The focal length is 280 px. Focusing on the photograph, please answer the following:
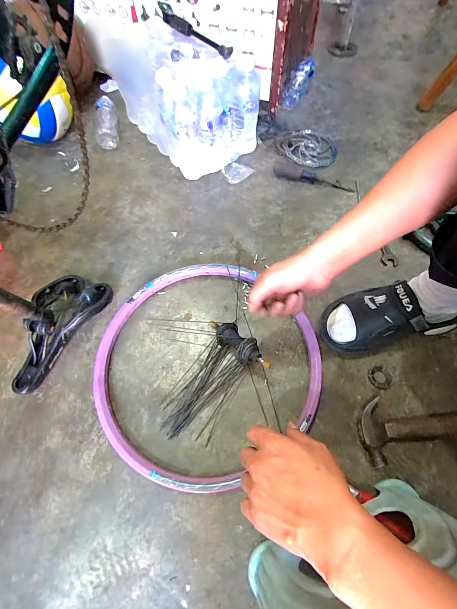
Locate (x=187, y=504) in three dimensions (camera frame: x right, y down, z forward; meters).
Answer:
(-0.064, 0.318, 0.451)

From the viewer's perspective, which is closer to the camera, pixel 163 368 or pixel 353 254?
pixel 353 254

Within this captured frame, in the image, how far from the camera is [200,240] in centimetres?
67.9

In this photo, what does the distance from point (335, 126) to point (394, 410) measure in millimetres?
816

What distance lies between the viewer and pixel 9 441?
496mm

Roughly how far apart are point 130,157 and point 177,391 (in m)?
0.67

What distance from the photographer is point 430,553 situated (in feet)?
0.90

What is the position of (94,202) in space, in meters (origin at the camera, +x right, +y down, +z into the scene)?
(-0.345, -0.264, 0.735)

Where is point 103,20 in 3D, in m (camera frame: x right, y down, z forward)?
(-0.367, -0.834, 0.835)

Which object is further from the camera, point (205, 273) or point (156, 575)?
point (205, 273)

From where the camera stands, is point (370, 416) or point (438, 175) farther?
point (370, 416)

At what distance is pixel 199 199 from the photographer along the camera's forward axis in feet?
2.43

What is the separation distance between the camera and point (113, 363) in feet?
1.81

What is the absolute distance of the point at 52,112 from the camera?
0.74 meters

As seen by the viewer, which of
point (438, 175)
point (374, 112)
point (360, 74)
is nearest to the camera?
point (438, 175)

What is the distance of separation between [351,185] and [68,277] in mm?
727

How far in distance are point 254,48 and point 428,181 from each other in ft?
2.41

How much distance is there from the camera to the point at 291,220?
2.300 feet

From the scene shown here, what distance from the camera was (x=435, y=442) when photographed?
48.4 cm

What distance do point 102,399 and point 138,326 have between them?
152mm

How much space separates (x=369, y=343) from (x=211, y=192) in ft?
1.73

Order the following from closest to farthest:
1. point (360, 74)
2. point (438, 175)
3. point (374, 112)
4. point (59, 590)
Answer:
1. point (438, 175)
2. point (59, 590)
3. point (374, 112)
4. point (360, 74)

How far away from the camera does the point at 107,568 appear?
1.379ft
